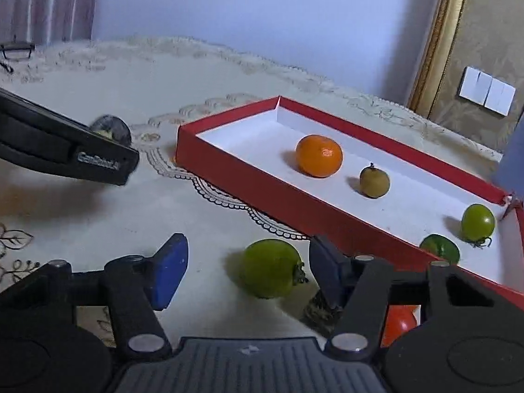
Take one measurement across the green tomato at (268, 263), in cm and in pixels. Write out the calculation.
Physical size ≈ 3.4 cm
Edge pixels: (263, 239), (277, 298)
Apparent size = √((277 - 263)² + (298 - 239)²) = 61 px
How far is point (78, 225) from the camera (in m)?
0.200
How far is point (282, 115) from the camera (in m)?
0.426
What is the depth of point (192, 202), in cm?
25.2
